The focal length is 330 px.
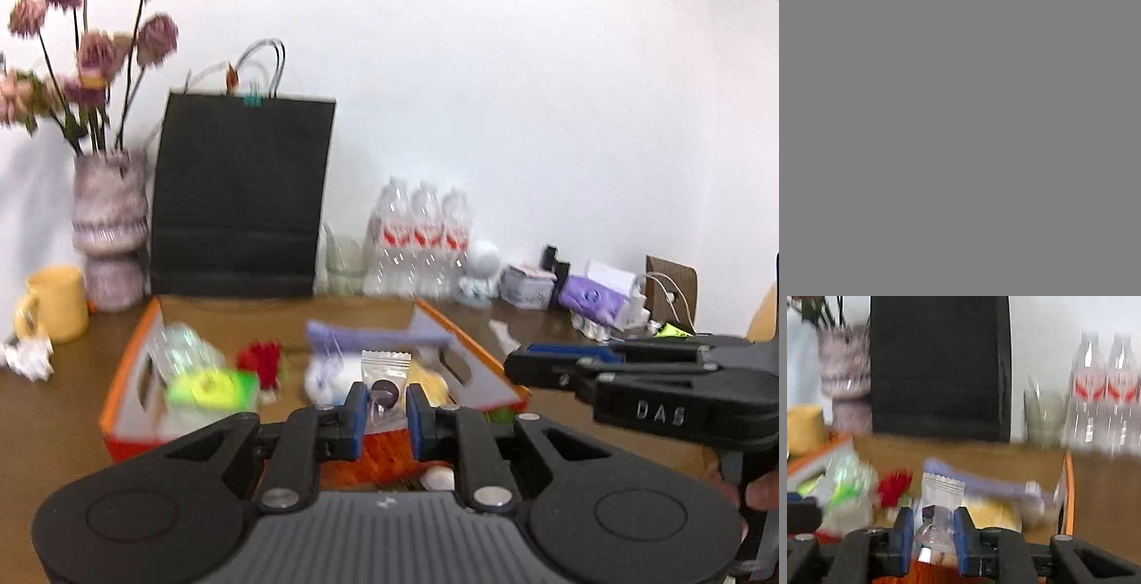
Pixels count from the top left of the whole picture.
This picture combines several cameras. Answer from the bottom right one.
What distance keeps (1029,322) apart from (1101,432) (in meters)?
0.245

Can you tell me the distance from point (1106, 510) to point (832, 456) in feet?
1.292

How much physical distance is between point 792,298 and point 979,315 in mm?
340

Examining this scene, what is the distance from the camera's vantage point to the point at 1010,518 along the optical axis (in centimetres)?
31.5

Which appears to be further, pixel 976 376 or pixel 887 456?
pixel 976 376

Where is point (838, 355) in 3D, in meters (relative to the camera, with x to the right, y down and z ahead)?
(-0.245, -0.168, 0.596)

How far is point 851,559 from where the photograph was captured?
75 millimetres

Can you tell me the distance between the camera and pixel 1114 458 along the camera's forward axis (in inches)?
22.35

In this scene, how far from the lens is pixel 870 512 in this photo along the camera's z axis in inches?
14.27

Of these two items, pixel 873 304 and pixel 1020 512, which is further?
pixel 873 304

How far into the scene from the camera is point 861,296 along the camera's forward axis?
668 mm

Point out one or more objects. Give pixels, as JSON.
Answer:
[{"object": "clear wrapper", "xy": [941, 504]}]

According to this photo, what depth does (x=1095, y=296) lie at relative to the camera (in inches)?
20.72

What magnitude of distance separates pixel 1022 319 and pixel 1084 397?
187 mm

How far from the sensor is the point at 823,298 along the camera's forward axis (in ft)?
1.747

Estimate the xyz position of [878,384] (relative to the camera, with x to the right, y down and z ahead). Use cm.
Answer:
(-16.2, -10.5, 60.1)

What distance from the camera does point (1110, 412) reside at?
0.547 m

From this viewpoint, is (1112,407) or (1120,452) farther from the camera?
(1120,452)
